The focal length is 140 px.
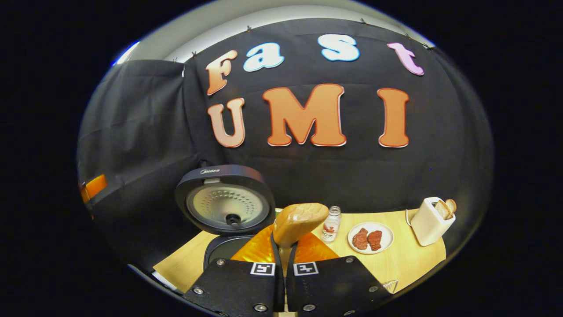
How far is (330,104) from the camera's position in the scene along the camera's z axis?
53.3cm

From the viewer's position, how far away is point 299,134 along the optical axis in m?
0.63

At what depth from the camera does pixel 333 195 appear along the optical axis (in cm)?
66.2

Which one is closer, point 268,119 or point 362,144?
point 362,144

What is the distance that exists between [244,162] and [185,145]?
1.603 feet

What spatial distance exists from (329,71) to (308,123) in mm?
306

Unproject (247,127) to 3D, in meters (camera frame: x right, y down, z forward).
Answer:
(-0.185, -0.209, 0.715)

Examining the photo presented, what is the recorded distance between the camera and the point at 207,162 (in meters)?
0.96

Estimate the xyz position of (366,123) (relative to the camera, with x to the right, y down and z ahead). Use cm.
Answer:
(36.3, -19.1, 50.9)

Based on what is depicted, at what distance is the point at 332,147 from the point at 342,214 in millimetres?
376

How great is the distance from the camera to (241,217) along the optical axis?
1.049 ft

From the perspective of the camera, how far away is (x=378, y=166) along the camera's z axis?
0.54m

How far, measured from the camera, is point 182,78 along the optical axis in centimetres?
74.3

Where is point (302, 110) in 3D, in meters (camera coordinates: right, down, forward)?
(0.090, -0.260, 0.581)

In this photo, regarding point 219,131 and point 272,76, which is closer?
point 272,76

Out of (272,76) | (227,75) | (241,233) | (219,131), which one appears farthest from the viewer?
(219,131)

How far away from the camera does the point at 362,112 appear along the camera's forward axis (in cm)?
50.1

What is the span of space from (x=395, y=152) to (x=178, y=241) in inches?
55.52

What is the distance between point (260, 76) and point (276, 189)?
0.70m

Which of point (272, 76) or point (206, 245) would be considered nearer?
point (206, 245)

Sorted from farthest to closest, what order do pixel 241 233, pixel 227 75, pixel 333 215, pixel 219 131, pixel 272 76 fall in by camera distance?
1. pixel 219 131
2. pixel 227 75
3. pixel 272 76
4. pixel 333 215
5. pixel 241 233

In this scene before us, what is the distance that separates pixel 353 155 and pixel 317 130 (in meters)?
0.20

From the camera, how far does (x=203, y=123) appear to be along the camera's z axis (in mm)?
863
